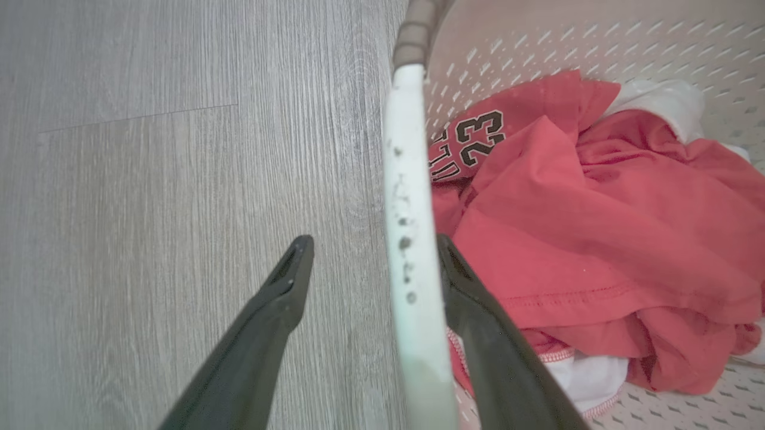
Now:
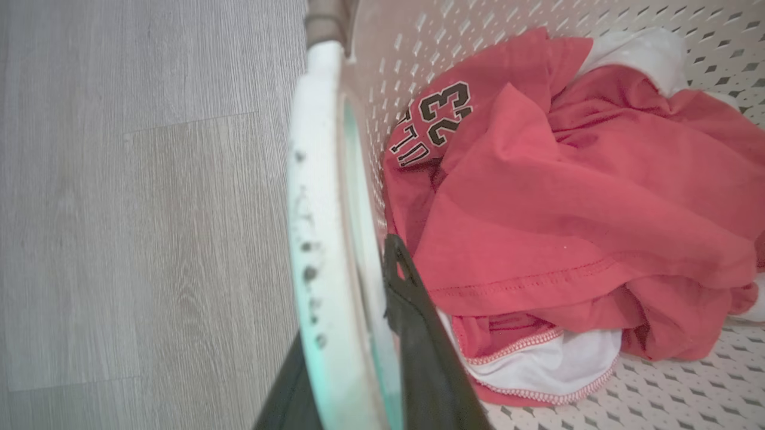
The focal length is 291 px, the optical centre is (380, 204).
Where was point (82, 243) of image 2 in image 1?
out of view
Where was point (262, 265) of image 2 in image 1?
hidden
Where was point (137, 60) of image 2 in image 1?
[69, 23]
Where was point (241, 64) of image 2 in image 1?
[217, 31]
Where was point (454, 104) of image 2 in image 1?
moved
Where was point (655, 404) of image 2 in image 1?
out of view
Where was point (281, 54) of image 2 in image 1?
[279, 19]
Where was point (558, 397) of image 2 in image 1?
out of view
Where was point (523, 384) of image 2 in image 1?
out of view
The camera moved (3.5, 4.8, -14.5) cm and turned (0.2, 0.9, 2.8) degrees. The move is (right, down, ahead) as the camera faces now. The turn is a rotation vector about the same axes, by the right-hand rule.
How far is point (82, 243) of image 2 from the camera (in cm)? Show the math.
Same point in image 1: out of view, so can't triangulate
Estimated depth ≈ 36.4 cm
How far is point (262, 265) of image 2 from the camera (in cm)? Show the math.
Same point in image 1: hidden, so can't triangulate
Estimated depth ≈ 36.0 cm
